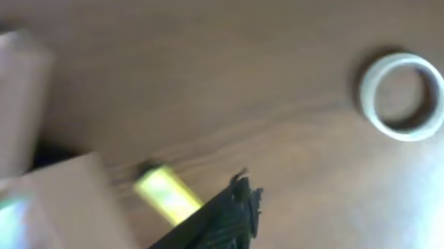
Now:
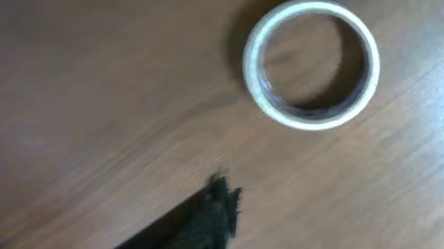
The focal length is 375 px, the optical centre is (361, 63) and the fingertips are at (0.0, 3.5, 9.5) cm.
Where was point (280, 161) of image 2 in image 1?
[364, 158]
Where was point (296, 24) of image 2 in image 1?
[401, 71]
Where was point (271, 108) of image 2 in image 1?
[375, 121]
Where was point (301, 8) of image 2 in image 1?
[408, 61]
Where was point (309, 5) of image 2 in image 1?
[413, 60]
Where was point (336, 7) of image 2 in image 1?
[430, 63]
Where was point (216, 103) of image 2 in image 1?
[328, 108]
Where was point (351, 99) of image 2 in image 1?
[426, 124]
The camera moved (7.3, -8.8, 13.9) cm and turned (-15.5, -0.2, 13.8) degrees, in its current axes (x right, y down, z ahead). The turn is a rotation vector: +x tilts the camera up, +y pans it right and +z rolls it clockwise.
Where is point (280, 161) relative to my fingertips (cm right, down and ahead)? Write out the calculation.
Same point in image 1: (364, 158)
Lens distortion: small
With the camera's turn undone = (364, 158) rotated by (15.5, 0.2, -13.8) degrees = (375, 52)
Shift in y = 52 - 161 = -109 px
Pixels from centre = 52 - 63 = -11 px
Depth = (focal length * move down - pixels from centre * move ahead) / shift = (375 * (-8.8) - (-11) * 13.9) / (-109) = (-3300 - (-152.9)) / (-109) = -3147.1 / (-109) = 28.9 cm
Right of the camera = (x - centre x) * depth / focal length = (280 - 361) * 28.9 / 375 = -6.2 cm
Down from the camera = (y - centre y) * depth / focal length = (161 - 63) * 28.9 / 375 = 7.6 cm
Offset = (right, down, depth) - fingertips = (-6.2, 7.6, 28.9) - (0.0, 3.5, 9.5) = (-6.2, 4.1, 19.4) cm
Between the fingers? no
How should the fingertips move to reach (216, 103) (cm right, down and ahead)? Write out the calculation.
Same point in image 1: (328, 108)
Lens distortion: small
With the camera's turn undone = (328, 108) rotated by (15.5, 0.2, -13.8) degrees = (329, 13)
Shift in x = 329 - 216 = 113 px
Pixels from centre = 329 - 361 = -32 px
Depth = (focal length * move right - pixels from centre * move ahead) / shift = (375 * 7.3 - (-32) * 13.9) / 113 = (2737.5 - (-444.8)) / 113 = 3182.3 / 113 = 28.2 cm
Right of the camera = (x - centre x) * depth / focal length = (216 - 361) * 28.2 / 375 = -10.9 cm
Down from the camera = (y - centre y) * depth / focal length = (103 - 63) * 28.2 / 375 = 3.0 cm
Offset = (right, down, depth) - fingertips = (-10.9, 3.0, 28.2) - (0.0, 3.5, 9.5) = (-10.9, -0.5, 18.7) cm
Between the fingers? no
